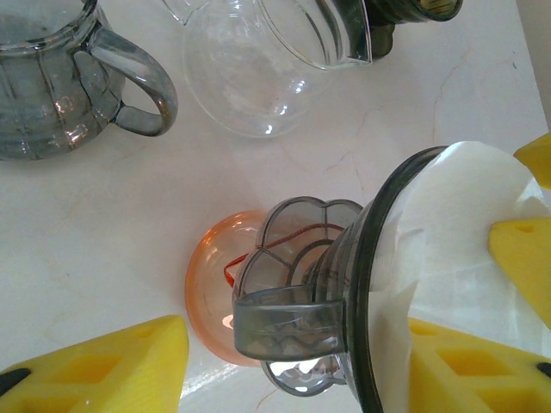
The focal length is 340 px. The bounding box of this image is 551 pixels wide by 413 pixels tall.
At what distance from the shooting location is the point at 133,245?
20.9cm

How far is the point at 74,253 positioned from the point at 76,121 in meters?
0.07

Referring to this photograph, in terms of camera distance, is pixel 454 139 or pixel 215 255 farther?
pixel 454 139

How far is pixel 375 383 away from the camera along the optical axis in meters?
0.09

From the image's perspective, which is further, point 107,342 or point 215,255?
point 215,255

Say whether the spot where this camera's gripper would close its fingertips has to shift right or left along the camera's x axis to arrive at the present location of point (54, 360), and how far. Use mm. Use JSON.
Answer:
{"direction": "left", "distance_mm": 46}

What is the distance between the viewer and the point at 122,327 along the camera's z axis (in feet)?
0.66

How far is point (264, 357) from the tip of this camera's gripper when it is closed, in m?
0.009

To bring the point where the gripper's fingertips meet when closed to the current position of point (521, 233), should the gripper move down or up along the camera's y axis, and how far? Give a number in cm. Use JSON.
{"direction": "up", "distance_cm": 2.5}

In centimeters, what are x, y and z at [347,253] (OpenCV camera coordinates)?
(2.2, 1.5, 10.6)

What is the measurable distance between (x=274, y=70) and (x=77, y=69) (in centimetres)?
16.8

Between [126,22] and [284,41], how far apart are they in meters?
0.13

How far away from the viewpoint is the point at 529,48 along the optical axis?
58.0 cm

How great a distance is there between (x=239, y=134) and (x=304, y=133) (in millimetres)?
61

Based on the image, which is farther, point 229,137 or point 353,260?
point 229,137

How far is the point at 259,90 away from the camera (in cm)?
26.9

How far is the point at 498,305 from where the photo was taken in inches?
5.24

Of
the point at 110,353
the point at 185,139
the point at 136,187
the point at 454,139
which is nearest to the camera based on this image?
the point at 110,353

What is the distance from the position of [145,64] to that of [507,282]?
0.573ft

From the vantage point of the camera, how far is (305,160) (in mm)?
285

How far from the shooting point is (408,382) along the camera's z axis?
0.238ft

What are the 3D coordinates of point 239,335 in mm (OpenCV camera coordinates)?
(-11, 38, 100)

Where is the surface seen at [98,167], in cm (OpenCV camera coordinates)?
(-10.8, -2.4, 20.5)

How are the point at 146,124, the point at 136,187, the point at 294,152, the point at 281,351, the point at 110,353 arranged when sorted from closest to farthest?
the point at 110,353
the point at 281,351
the point at 146,124
the point at 136,187
the point at 294,152

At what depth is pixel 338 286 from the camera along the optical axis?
0.335ft

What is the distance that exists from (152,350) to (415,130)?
36.2 centimetres

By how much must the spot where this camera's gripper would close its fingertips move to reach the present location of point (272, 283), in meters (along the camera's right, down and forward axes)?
(-0.003, 0.000, 0.057)
